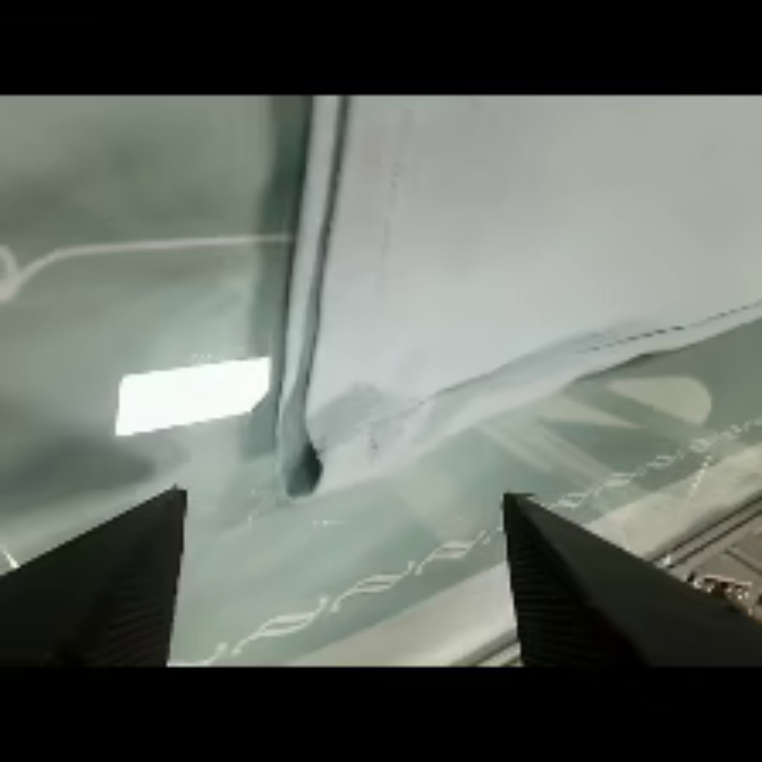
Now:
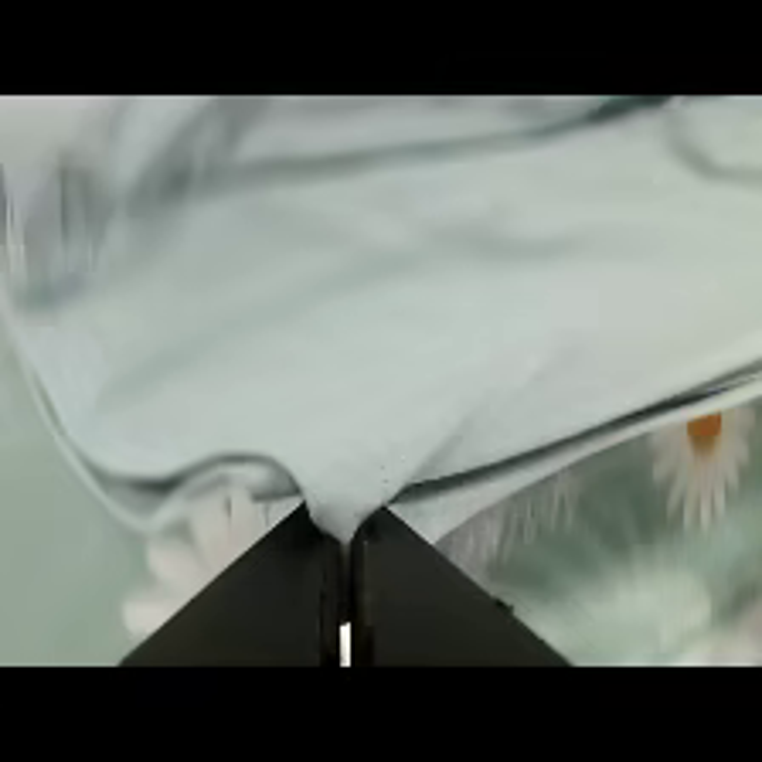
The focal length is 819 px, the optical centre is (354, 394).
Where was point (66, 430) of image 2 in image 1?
out of view
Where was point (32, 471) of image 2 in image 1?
out of view
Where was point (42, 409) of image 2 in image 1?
out of view
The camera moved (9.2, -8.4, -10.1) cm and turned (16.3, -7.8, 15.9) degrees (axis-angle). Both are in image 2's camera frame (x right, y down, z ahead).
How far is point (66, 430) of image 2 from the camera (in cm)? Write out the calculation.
Same point in image 1: out of view, so can't triangulate
Estimated depth ≈ 25.6 cm
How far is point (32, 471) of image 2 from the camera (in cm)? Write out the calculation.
Same point in image 1: out of view, so can't triangulate
Estimated depth ≈ 25.1 cm
